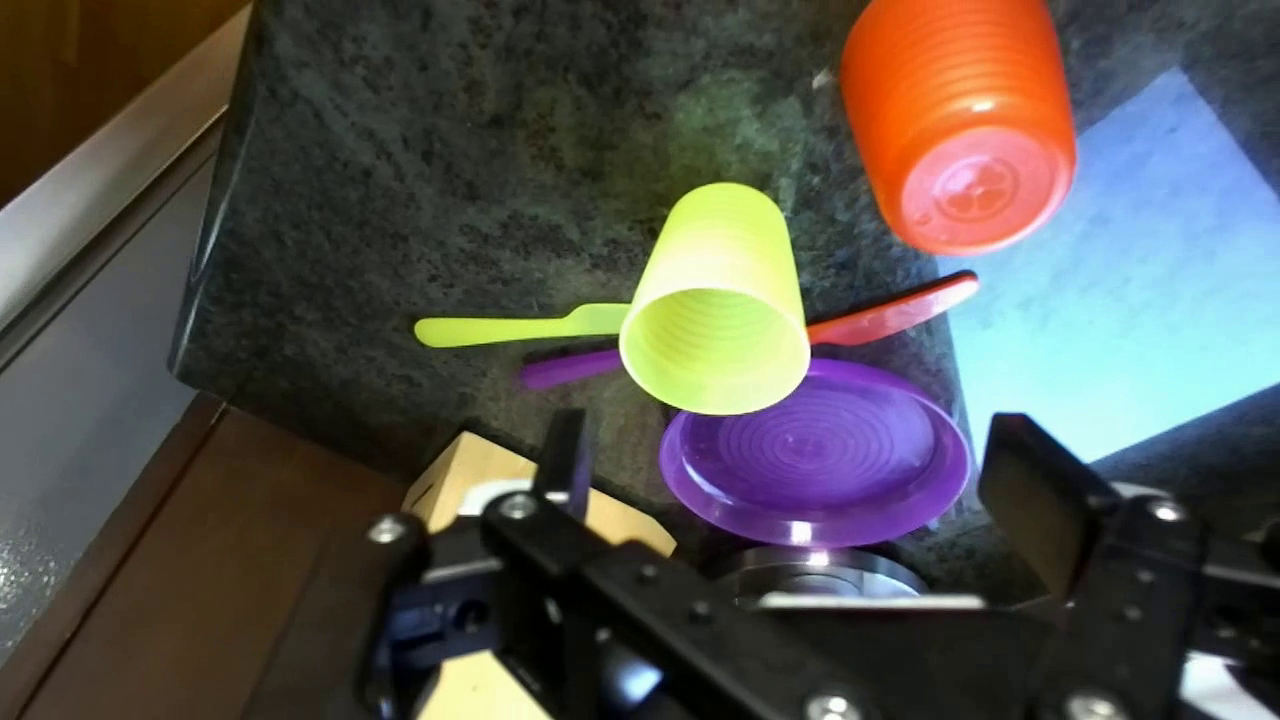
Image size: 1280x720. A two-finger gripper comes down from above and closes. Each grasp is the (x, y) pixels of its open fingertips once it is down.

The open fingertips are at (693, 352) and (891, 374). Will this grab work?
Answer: No

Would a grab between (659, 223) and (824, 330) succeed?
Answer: Yes

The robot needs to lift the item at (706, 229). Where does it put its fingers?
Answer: [[615, 296], [825, 316]]

